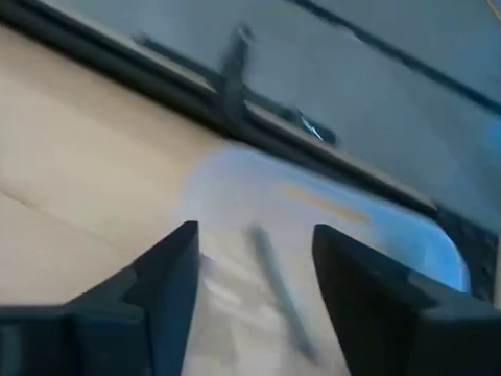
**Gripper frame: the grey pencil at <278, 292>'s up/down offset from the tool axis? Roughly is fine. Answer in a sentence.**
Shift 9 cm down to line up.

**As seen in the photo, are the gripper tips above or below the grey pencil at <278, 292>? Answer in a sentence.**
The gripper tips appear above the grey pencil at <278, 292> in the photo.

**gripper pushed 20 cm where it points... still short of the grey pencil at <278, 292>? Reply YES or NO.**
NO

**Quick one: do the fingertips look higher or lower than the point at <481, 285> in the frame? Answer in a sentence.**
In the frame, the fingertips appear higher than the point at <481, 285>.

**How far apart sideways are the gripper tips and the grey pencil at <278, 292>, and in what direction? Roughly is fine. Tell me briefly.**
3 cm to the right.

